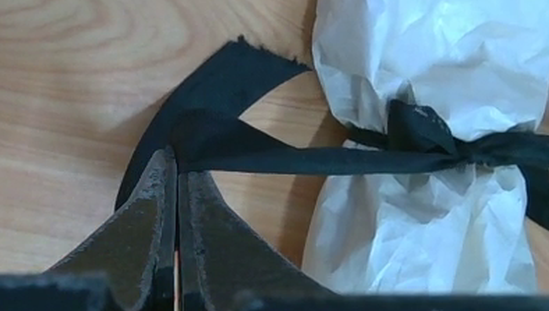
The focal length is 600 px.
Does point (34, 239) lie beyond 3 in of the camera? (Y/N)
Y
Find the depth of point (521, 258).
0.251 m
